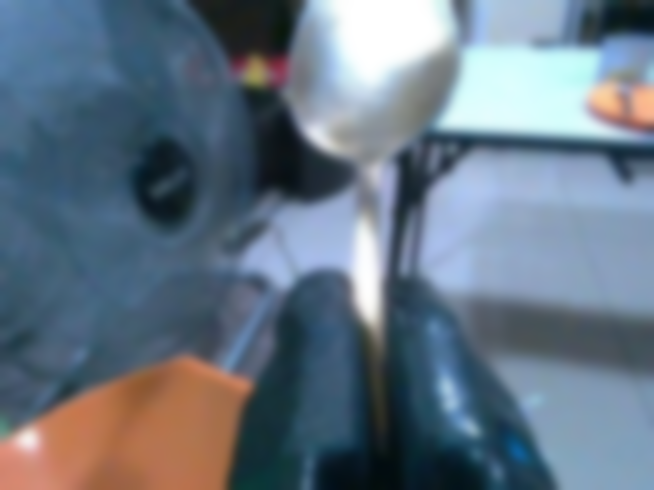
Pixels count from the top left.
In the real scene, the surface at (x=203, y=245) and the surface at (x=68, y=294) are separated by 16.1 centimetres, point to point.
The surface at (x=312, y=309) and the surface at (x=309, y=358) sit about 1.2 centimetres from each other.
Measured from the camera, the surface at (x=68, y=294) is 42.8 centimetres away.
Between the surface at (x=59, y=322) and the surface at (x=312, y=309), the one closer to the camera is the surface at (x=312, y=309).
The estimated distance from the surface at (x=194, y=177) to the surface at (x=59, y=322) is 19.7 centimetres.
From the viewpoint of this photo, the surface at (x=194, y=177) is 53.3 centimetres away.
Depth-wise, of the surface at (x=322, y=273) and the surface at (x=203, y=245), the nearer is the surface at (x=322, y=273).
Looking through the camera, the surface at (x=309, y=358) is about 6.7 centimetres away.
